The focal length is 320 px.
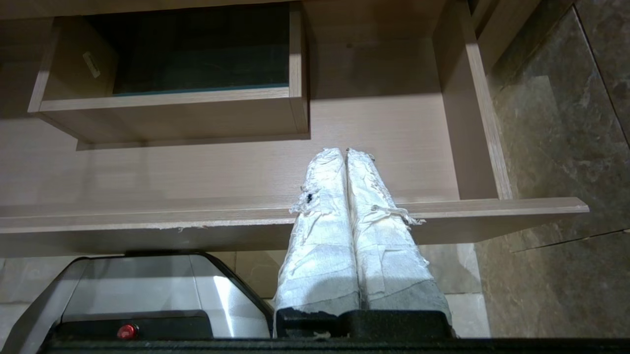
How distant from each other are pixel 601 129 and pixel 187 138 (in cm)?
58.0

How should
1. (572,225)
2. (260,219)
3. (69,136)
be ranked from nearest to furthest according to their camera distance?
(260,219) → (572,225) → (69,136)

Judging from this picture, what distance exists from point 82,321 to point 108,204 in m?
0.178

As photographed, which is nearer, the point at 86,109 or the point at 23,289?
the point at 86,109

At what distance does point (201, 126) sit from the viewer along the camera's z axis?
49.8cm

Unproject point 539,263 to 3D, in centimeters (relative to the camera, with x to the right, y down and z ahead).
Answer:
(34.3, 13.4, 47.5)

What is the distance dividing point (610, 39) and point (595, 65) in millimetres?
29

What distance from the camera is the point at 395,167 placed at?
0.502 m

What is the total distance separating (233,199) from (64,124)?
28.6 cm

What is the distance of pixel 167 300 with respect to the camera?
46.2 centimetres

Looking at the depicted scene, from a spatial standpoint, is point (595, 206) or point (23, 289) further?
point (23, 289)

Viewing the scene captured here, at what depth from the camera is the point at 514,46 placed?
1.670ft

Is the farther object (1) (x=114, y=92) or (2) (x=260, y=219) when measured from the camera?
(1) (x=114, y=92)

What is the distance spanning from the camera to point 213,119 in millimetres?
480

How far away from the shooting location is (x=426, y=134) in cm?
51.9

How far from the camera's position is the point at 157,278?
47.4 centimetres

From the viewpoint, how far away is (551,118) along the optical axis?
1.431 ft

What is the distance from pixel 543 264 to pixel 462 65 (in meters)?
0.323

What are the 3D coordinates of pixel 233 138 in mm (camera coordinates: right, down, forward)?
(-141, -64, 533)

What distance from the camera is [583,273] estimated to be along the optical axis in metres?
0.391

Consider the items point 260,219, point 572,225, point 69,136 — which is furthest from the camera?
point 69,136

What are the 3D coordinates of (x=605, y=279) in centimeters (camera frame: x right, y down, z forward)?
(33.8, 12.1, 36.0)

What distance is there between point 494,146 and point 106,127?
0.570 m
